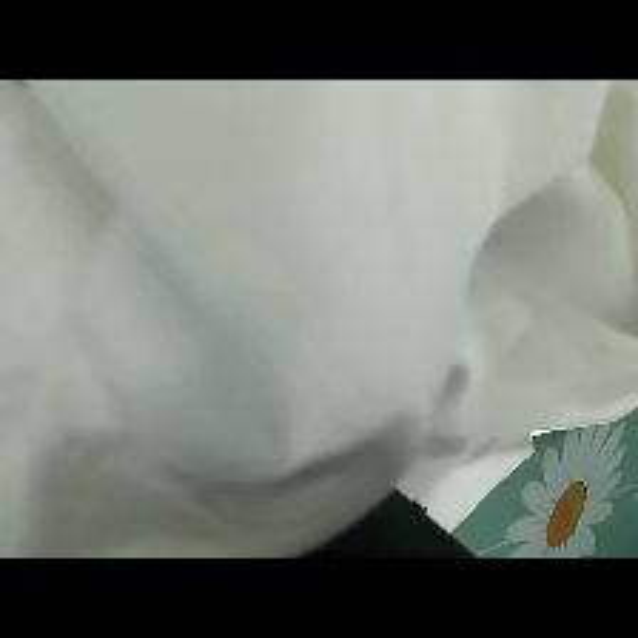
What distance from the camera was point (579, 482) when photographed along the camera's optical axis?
359 mm

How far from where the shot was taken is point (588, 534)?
0.385 meters

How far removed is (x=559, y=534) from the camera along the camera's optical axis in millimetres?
360

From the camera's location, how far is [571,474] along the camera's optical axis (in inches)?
13.74

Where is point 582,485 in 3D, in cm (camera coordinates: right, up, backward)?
(15.1, -8.3, -36.2)

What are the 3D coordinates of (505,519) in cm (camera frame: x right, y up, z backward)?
(9.6, -8.8, -31.6)

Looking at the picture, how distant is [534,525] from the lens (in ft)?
1.107

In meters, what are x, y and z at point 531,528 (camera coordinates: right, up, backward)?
(0.115, -0.098, -0.336)

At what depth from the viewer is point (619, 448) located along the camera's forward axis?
15.02 inches

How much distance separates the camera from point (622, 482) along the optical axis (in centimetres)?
39.9

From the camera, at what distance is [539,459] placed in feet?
1.059

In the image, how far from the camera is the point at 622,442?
382 mm
